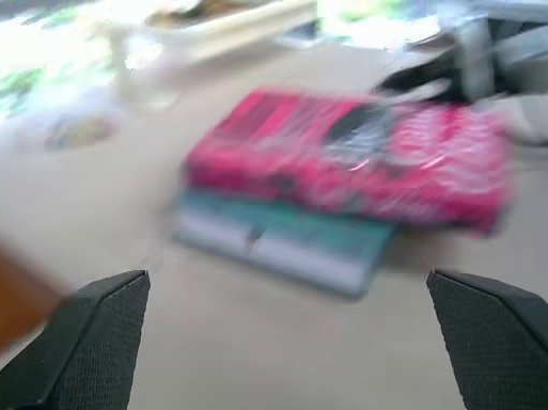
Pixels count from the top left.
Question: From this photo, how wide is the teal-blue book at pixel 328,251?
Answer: 5.1 centimeters

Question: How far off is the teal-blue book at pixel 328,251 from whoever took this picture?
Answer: 28.1 centimeters

